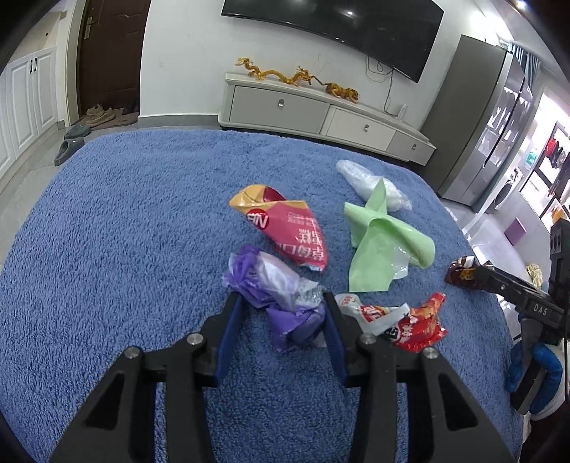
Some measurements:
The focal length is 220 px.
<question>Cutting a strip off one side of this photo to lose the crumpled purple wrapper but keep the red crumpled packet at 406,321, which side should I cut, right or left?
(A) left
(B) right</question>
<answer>(A) left</answer>
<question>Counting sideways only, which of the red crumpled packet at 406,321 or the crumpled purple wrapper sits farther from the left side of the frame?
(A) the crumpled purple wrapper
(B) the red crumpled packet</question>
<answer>(B) the red crumpled packet</answer>
